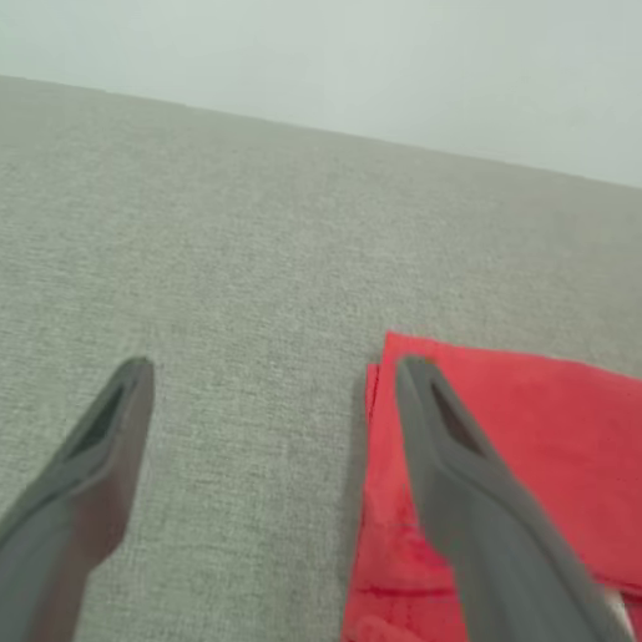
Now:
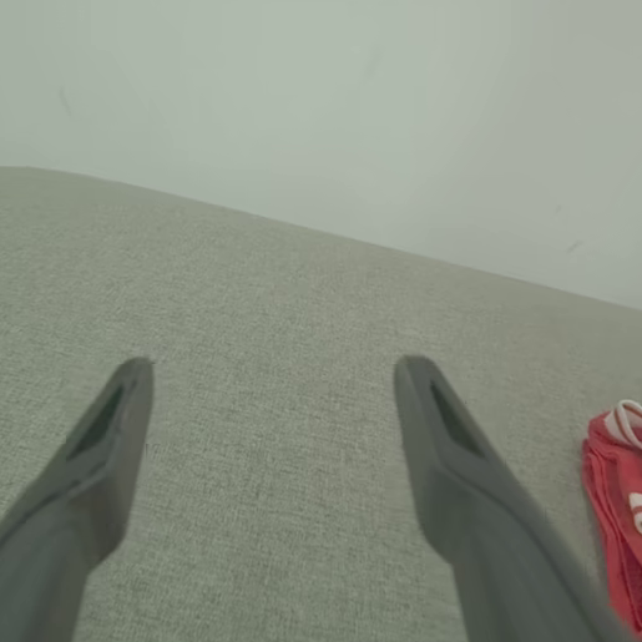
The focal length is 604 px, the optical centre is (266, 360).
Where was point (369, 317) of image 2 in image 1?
[327, 236]
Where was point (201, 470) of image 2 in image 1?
hidden
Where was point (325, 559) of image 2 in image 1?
[255, 612]
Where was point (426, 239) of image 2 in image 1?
[408, 120]
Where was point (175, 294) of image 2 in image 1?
[69, 228]
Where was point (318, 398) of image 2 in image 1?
[253, 363]
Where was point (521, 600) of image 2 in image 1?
on the gripper
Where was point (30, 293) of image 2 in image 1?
out of view
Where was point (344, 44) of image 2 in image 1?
out of view
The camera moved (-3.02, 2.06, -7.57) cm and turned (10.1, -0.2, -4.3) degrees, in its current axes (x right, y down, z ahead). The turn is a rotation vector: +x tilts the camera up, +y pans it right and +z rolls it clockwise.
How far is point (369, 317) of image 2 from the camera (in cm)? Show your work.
Same point in image 1: (327, 236)
Lens distortion: small
Without the rotation = (327, 236) rotated by (-10.1, 0.2, 4.3) degrees = (333, 349)
Parallax in x = 333 - 369 = -36 px
Pixels from centre = 333 - 266 = 67 px
Depth = (focal length × move right - pixels from centre × move ahead) / parallax = (604 × (-3.02) - 67 × (-7.57)) / (-36) = (-1824.08 - (-507.19)) / (-36) = -1316.89 / (-36) = 36.6 cm
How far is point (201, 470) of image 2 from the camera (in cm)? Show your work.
Same point in image 1: hidden, so can't triangulate
Depth by eye ≈ 24.2 cm
